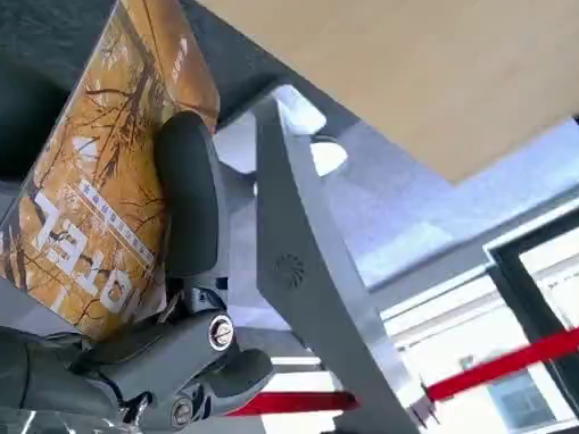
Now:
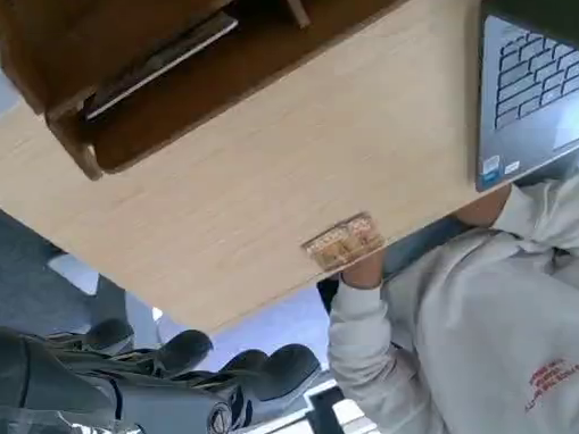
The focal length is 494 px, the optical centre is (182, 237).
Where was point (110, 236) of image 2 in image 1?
[372, 45]
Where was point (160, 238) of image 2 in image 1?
[441, 36]
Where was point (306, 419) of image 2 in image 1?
[487, 276]
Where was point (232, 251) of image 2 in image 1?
[536, 43]
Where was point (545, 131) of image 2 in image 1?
out of view
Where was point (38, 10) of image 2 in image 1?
out of view
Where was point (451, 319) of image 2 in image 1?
out of view
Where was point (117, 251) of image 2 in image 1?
[376, 70]
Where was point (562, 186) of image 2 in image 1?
out of view
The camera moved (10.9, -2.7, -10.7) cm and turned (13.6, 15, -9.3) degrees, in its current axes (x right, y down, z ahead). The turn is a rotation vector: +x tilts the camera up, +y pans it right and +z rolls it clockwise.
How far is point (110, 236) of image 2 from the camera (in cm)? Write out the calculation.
Match in image 1: (372, 45)
Lens distortion: small
Without the rotation = (372, 45) rotated by (-13.6, -15, 9.3) degrees = (244, 198)
Shift in x = 244 - 110 = 134 px
Pixels from centre = 244 - 182 = 62 px
Depth = (focal length * move right - pixels from centre * move ahead) / shift = (494 * 10.9 - 62 * (-10.7)) / 134 = (5384.6 - (-663.4)) / 134 = 6048 / 134 = 45.1 cm
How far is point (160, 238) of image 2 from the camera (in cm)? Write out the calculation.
Match in image 1: (441, 36)
Lens distortion: small
Without the rotation = (441, 36) rotated by (-13.6, -15, 9.3) degrees = (300, 203)
Shift in x = 300 - 160 = 140 px
Pixels from centre = 300 - 182 = 118 px
Depth = (focal length * move right - pixels from centre * move ahead) / shift = (494 * 10.9 - 118 * (-10.7)) / 140 = (5384.6 - (-1262.6)) / 140 = 6647.2 / 140 = 47.5 cm
